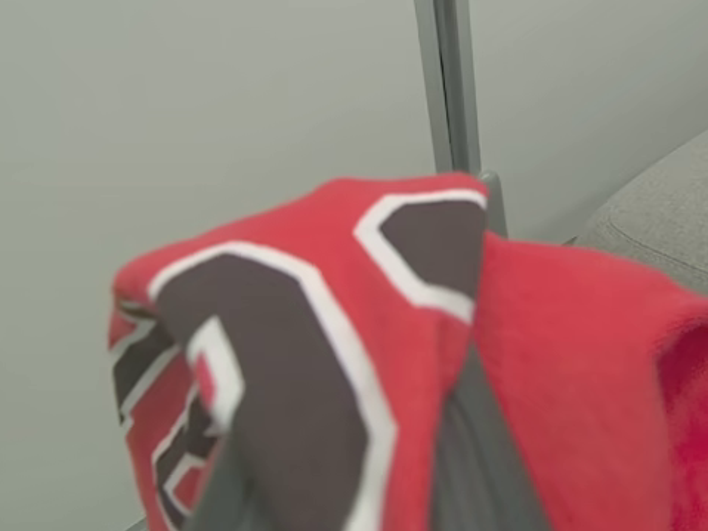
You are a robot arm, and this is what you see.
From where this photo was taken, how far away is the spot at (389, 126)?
approx. 73.6 cm
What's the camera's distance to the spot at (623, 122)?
approx. 96.2 cm
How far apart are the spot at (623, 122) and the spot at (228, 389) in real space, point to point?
approx. 99.0 cm
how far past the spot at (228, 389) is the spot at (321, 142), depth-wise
approx. 62.1 cm
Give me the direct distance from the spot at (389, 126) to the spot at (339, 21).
approx. 12.7 cm
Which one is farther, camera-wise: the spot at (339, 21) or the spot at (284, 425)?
the spot at (339, 21)
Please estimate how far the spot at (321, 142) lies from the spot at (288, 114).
approx. 4.8 cm
